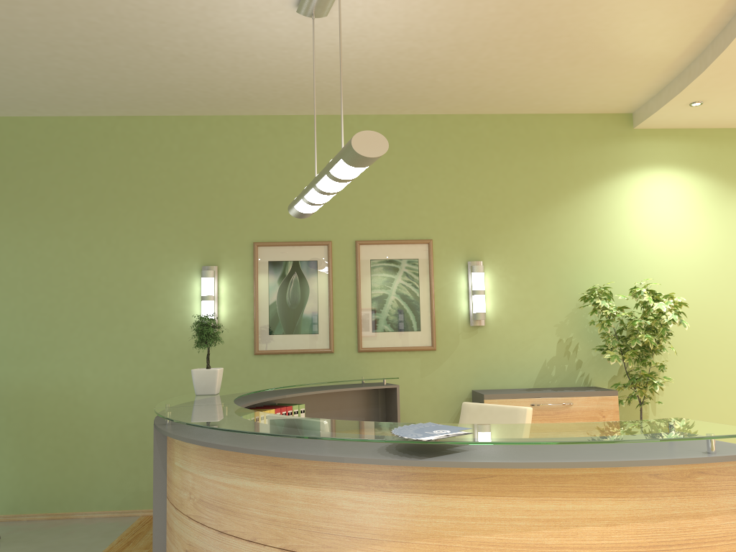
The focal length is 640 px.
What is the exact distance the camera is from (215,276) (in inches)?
221

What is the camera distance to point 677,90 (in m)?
5.16

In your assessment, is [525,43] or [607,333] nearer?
[525,43]

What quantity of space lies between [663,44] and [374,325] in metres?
3.15

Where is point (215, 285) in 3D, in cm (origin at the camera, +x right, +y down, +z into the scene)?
(-134, 9, 561)

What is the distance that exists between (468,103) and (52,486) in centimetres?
486

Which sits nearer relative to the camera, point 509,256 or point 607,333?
point 607,333

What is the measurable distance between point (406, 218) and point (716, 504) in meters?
4.08

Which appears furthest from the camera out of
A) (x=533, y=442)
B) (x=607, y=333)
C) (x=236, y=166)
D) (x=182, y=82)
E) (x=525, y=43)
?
(x=236, y=166)

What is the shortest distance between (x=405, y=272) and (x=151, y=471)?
110 inches

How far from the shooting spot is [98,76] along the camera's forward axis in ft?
16.0

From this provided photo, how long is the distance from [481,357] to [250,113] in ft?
9.93

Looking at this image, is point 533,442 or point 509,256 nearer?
point 533,442

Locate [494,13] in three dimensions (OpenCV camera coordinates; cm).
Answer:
(81, -168, 407)

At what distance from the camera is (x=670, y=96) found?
5.28 metres

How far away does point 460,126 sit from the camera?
19.4 feet

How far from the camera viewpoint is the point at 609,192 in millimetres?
5913

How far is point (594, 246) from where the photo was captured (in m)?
5.86

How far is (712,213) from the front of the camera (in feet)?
19.5

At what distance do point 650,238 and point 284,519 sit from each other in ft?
15.8

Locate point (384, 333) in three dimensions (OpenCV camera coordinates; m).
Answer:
(0.15, 0.51, 5.67)

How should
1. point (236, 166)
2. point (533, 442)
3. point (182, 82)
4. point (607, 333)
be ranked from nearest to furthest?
point (533, 442)
point (182, 82)
point (607, 333)
point (236, 166)

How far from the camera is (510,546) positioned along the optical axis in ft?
6.35
